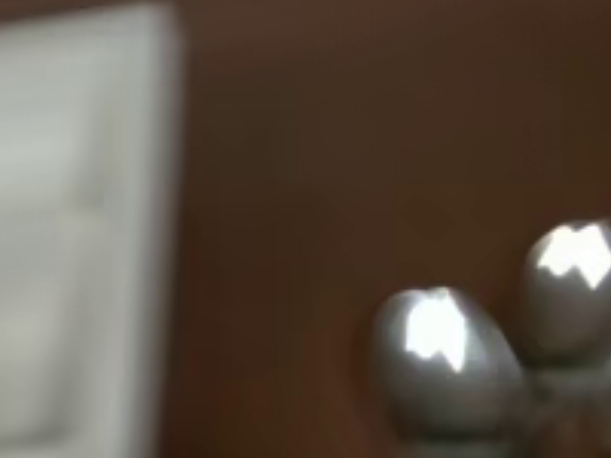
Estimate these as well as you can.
| the spot at pixel 68,447 z-depth (centimetres) | 29 |
| the spot at pixel 62,392 z-depth (centimetres) | 36 |
| the spot at pixel 288,209 z-depth (centimetres) | 42 |
| the spot at pixel 10,145 z-depth (centimetres) | 46 |
| the spot at pixel 432,303 z-depth (centimetres) | 37 |
| the spot at pixel 542,74 z-depth (centimetres) | 46 |
| the spot at pixel 4,410 z-depth (centimetres) | 36 |
| dist the spot at pixel 68,447 to the spot at pixel 4,410 (centimetres) | 8 |
